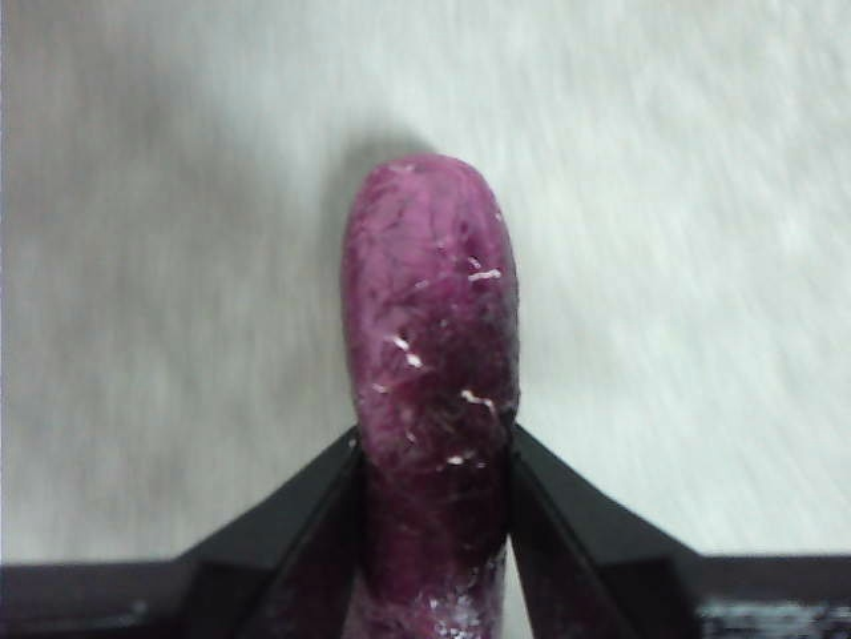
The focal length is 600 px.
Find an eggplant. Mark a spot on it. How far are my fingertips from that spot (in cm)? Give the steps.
Where the fingertips would meet: at (435, 442), depth ≈ 13.3 cm
Eggplant: at (428, 334), depth ≈ 10.4 cm
Ahead = object depth − fingertip depth = 10.4 − 13.3 = -2.9 cm
Right of the fingertips ≈ -0.1 cm
Down from the fingertips ≈ -2.4 cm
Total distance = √(ahead² + right² + down²) = √((-2.9)² + (-0.1)² + (-2.4)²) = 3.8 cm
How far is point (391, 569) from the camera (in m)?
0.110
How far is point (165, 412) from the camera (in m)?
0.151
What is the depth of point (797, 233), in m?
0.170
